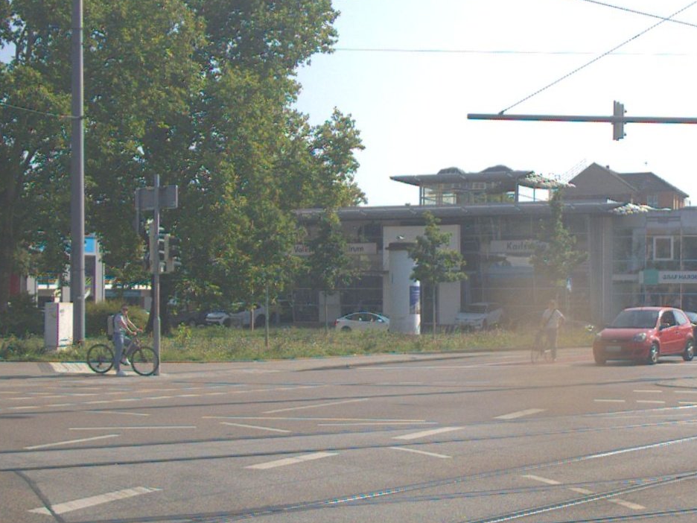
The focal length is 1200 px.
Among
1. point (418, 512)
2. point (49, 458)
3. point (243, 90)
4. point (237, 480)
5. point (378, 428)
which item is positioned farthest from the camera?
point (243, 90)

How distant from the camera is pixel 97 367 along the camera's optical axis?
28.5 meters

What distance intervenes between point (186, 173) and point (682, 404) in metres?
35.5

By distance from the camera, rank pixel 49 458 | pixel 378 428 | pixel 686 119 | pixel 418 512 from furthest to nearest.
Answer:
pixel 686 119 > pixel 378 428 > pixel 49 458 > pixel 418 512

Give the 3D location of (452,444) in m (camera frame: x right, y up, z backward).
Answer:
(1.12, -1.87, -12.83)

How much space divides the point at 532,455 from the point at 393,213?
66.4 m

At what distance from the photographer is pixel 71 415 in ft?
52.5

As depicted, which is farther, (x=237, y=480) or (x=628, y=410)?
(x=628, y=410)

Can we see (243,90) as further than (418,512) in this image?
Yes

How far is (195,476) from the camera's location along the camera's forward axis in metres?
10.4

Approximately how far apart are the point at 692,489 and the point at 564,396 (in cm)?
931

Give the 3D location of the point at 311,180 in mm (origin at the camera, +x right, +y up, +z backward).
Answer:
(-1643, 3477, -54567)

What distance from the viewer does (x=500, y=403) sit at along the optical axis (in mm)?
17483

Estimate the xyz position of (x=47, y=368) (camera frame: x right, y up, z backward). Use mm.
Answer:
(-7022, -2388, -28485)

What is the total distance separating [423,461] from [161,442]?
3303 millimetres

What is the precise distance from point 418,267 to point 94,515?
126 ft

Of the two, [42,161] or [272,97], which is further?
[272,97]

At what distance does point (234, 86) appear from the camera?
48808 mm

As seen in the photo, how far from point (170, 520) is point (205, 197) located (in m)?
41.9

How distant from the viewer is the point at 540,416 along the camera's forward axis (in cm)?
1626

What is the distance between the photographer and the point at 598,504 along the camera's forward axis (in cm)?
905

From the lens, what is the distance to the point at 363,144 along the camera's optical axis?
2233 inches

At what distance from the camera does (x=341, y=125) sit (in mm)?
56928
